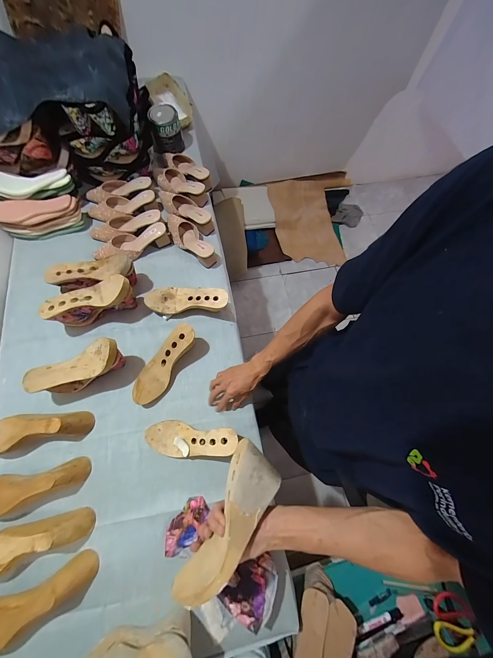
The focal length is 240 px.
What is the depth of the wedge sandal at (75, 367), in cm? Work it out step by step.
Edges: (25, 391), (118, 349)
True span ≈ 26.4 cm
Apparent span = √((118 - 25)² + (391 - 349)²) = 102 px
Depth = focal length · true span / apparent span = 240 · 26.4 / 102 = 62.1 cm
